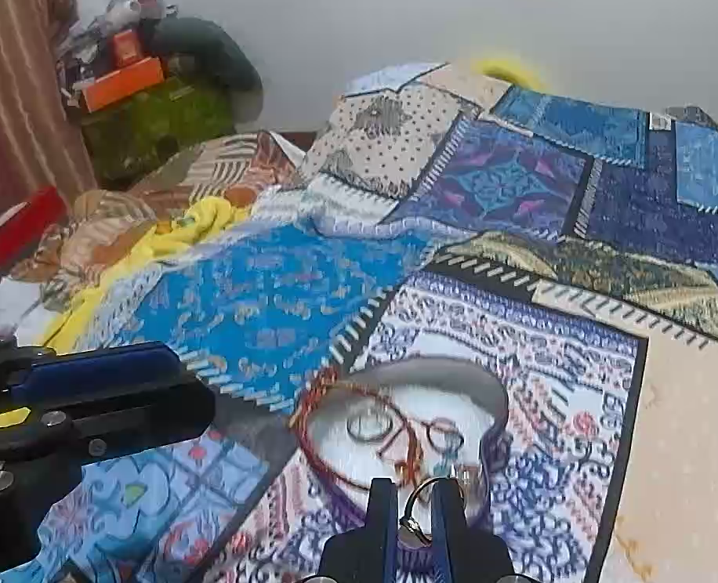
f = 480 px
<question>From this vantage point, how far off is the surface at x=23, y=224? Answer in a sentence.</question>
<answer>From where the picture was taken, the surface at x=23, y=224 is about 105.6 centimetres away.</answer>
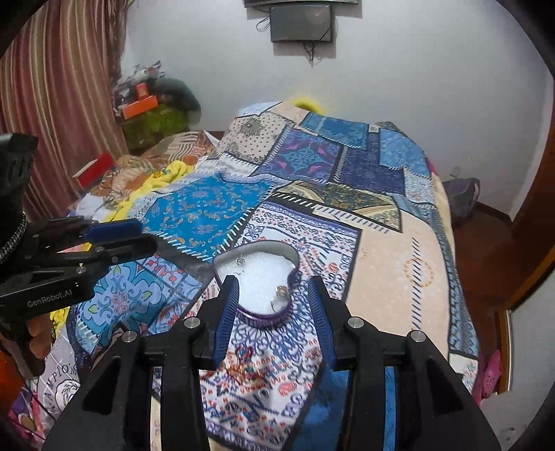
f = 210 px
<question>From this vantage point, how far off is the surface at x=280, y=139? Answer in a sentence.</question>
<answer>From where the picture was taken, the surface at x=280, y=139 is about 64.4 centimetres away.</answer>
